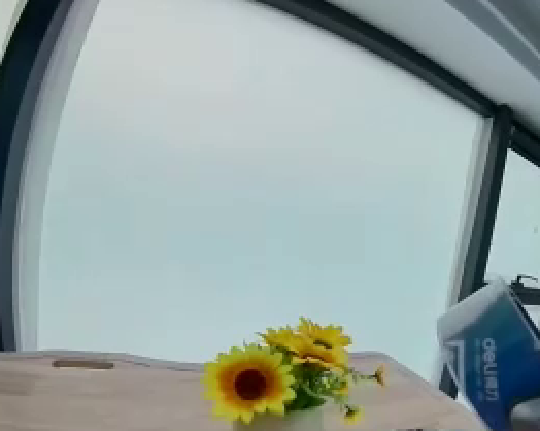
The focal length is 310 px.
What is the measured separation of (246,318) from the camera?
97.6 centimetres

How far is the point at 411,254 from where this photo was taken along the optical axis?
1.08 metres

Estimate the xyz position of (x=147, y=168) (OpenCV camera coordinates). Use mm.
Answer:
(-342, -133, 925)

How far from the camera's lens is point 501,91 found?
99.9 cm

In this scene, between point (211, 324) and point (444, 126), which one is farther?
point (444, 126)

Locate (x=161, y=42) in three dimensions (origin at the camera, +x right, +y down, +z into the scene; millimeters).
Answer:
(-336, -493, 920)

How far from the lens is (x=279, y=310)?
3.257ft

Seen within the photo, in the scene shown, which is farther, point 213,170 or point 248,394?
point 213,170

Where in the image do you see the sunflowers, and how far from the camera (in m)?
[279, 376], 0.322 m

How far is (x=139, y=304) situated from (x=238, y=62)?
74.6 cm

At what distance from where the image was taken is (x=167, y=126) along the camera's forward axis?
3.059ft

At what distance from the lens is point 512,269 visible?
3.845 feet

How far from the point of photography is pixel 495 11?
78.2cm

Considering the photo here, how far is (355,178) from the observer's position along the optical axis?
1033 millimetres

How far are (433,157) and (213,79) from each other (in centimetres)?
81.6

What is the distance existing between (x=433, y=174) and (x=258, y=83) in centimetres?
70.9

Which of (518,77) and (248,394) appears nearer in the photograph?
(248,394)

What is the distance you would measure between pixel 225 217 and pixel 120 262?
12.65 inches
